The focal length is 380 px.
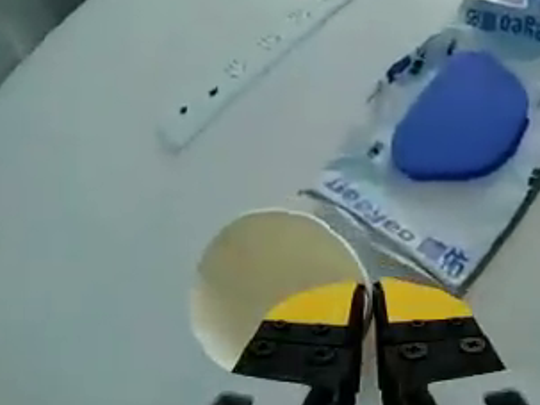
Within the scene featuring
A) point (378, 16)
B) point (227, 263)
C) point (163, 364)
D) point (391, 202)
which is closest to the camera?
point (227, 263)

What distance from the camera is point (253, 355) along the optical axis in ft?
0.282

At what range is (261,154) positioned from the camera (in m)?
0.272

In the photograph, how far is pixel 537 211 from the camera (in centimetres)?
17.3

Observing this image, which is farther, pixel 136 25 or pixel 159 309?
pixel 136 25

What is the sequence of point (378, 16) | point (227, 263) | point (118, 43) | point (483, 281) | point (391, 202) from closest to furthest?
point (227, 263) → point (483, 281) → point (391, 202) → point (378, 16) → point (118, 43)

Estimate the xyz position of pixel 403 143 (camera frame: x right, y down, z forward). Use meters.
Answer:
(0.081, -0.035, 0.216)

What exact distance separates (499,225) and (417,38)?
0.175 meters

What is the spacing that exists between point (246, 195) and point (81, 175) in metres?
0.204

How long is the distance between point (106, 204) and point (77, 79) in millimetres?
258

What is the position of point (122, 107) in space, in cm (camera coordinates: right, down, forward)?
(-16.5, -9.1, 38.0)

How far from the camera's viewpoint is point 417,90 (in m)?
0.232

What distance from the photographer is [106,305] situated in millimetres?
269

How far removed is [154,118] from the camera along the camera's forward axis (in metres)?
0.345

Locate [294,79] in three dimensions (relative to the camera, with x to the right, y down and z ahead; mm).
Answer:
(19, -99, 294)

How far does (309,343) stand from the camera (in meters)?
0.090

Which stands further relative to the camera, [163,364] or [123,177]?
[123,177]

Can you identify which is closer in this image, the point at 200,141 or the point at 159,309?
the point at 159,309

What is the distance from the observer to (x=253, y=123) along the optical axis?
289 mm

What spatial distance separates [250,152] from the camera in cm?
27.7

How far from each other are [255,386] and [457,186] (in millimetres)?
172

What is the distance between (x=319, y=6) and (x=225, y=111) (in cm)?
14.4

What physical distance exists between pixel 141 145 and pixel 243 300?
23.0cm
